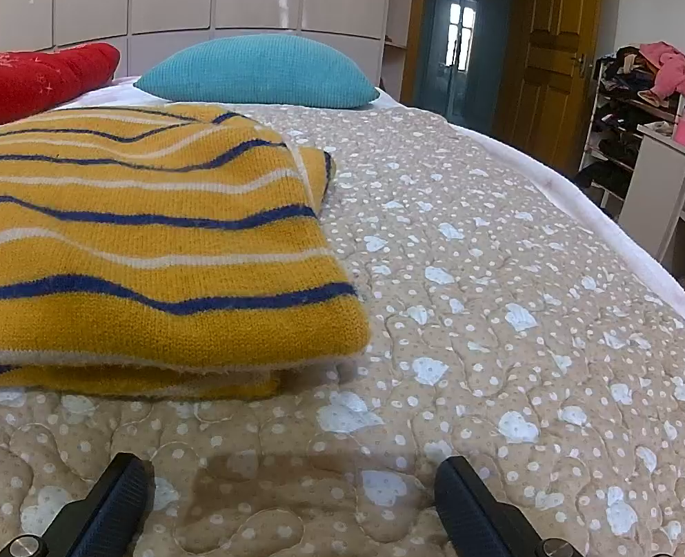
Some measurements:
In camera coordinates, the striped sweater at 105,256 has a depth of one hundred eight millimetres.
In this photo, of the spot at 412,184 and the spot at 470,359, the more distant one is the spot at 412,184.
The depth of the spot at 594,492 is one hundred two millimetres.
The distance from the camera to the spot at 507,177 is three hundred ninety millimetres.
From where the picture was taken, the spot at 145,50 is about one thousand seven hundred twenty-eight millimetres away.
